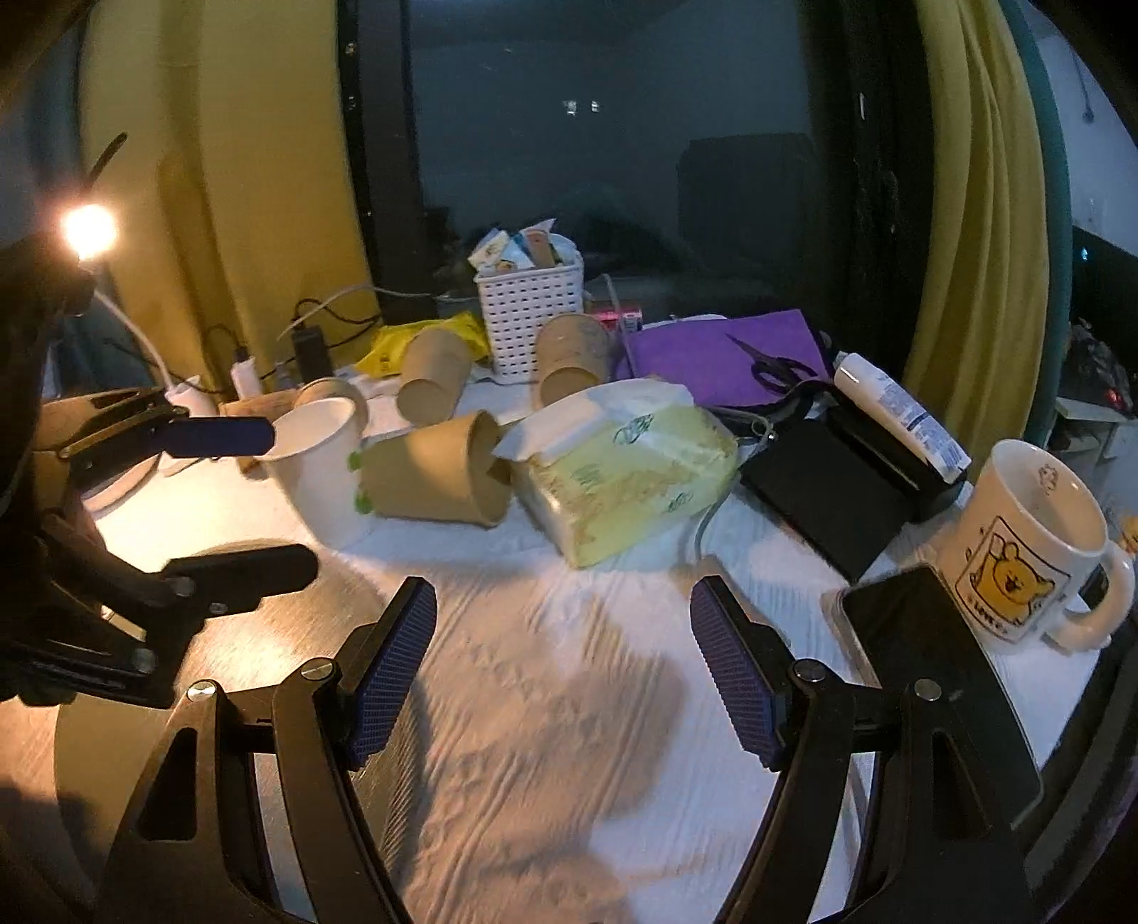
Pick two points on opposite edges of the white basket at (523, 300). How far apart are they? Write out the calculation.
True size ≈ 9.4 cm
Opposite edges: (486, 327), (582, 308)
Size in the image = sqrt((582 - 486)^2 + (327 - 308)^2) = 98 px
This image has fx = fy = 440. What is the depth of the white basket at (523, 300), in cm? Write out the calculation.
Depth = focal length * true size / size in the image = 440 * 9.4 / 98 = 42.2 cm
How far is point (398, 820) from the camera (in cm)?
12.2
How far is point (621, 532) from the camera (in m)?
0.228
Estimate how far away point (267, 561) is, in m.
0.111
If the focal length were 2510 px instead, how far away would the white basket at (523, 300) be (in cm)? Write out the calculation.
Depth = focal length * true size / size in the image = 2510 * 9.4 / 98 = 240.8 cm
